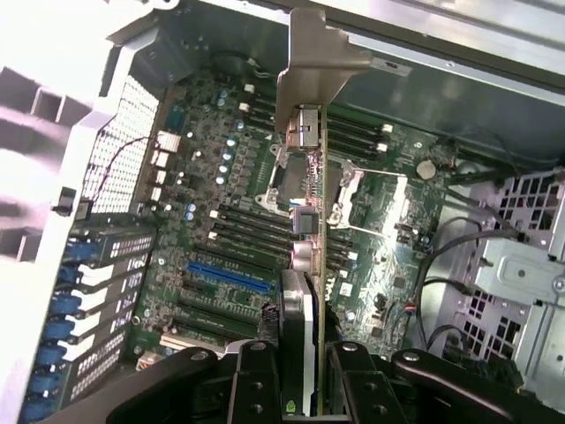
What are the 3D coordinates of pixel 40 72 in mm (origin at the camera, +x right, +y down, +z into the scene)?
(-276, -163, 392)

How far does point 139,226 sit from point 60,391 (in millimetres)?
151

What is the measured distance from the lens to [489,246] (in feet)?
0.945

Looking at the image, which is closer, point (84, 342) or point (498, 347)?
point (84, 342)

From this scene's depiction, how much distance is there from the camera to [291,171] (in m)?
0.367

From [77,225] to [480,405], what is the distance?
24.2 centimetres

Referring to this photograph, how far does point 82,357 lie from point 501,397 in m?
0.304

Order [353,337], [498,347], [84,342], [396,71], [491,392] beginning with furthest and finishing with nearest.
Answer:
[353,337]
[498,347]
[84,342]
[396,71]
[491,392]

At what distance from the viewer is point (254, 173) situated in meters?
0.370

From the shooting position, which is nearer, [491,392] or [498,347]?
[491,392]

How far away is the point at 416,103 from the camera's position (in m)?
0.305

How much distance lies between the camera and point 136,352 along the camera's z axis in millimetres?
373

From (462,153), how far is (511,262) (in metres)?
0.142

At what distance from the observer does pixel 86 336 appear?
27.9 cm

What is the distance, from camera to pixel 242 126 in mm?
363

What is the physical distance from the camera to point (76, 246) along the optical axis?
0.252 meters

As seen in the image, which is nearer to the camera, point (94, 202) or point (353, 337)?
point (94, 202)

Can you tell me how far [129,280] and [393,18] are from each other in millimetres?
398

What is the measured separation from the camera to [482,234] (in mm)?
306

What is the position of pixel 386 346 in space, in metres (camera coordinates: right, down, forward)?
(0.112, 0.140, 0.370)

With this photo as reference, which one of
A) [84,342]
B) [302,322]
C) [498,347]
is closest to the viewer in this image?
[302,322]

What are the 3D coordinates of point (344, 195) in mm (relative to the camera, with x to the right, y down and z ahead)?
(65, -21, 361)

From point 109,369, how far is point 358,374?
340 mm
